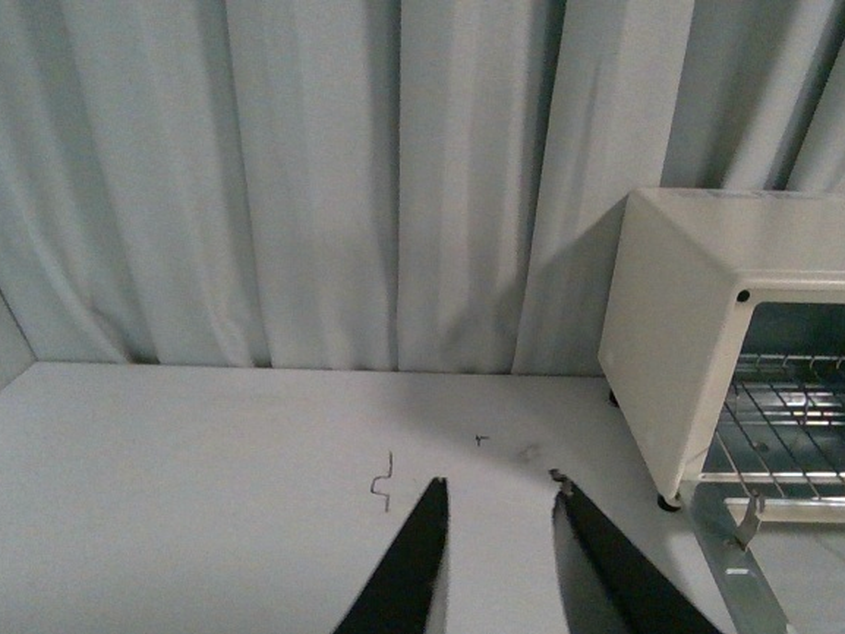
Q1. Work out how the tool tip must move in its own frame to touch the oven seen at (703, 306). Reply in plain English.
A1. In the end effector's own frame, reaching the oven seen at (703, 306) takes a move of 15.6 centimetres to the right, 8.2 centimetres down and 24.9 centimetres forward.

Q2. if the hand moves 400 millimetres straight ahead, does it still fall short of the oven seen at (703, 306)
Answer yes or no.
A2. no

